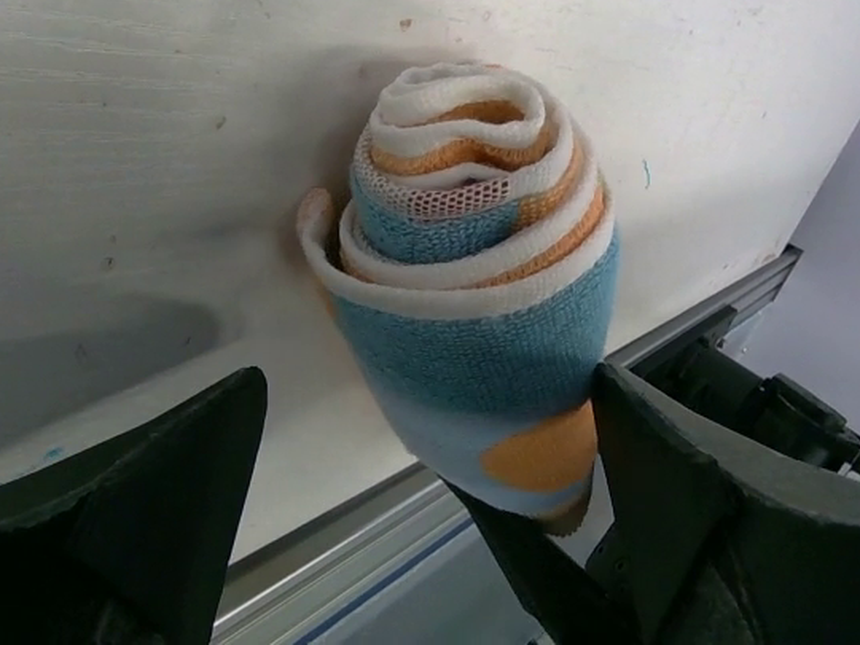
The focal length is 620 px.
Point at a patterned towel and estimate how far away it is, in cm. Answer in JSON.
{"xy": [465, 266], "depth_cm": 11.4}
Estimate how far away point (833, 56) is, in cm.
42.1
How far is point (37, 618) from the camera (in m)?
0.067
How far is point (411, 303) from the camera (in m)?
0.116
